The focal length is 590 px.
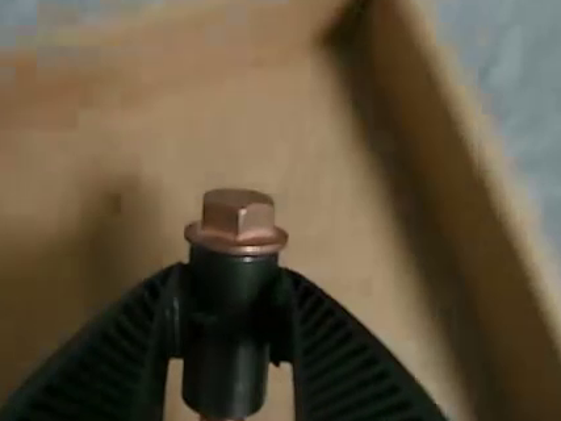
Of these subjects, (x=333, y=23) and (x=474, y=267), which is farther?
(x=333, y=23)

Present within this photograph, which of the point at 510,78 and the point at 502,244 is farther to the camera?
the point at 510,78

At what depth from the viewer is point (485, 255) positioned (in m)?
0.176

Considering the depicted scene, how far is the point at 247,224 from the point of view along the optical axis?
0.109 metres

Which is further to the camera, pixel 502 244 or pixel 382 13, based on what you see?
pixel 382 13

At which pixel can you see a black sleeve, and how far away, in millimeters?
[224,362], 113 millimeters

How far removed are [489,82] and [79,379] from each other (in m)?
0.181

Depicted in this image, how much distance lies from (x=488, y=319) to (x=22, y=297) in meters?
0.145

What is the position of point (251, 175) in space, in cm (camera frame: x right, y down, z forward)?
(-1.0, -1.2, 20.3)

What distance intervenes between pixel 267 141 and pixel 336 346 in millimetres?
113

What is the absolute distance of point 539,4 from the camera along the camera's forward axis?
0.745 ft

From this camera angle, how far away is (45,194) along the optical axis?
19.9cm

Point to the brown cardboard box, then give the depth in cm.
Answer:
(11, 253), 19.3 cm

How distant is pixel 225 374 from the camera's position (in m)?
0.113

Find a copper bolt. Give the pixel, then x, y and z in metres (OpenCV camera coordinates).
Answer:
(235, 224), at (-0.008, 0.003, 0.108)

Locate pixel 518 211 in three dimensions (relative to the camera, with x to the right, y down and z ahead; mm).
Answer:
(64, 0, 162)

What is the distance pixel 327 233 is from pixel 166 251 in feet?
0.176

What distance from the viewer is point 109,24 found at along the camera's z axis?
0.177 m

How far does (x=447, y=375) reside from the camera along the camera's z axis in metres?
0.186

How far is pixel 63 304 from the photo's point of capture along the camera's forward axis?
7.48 inches
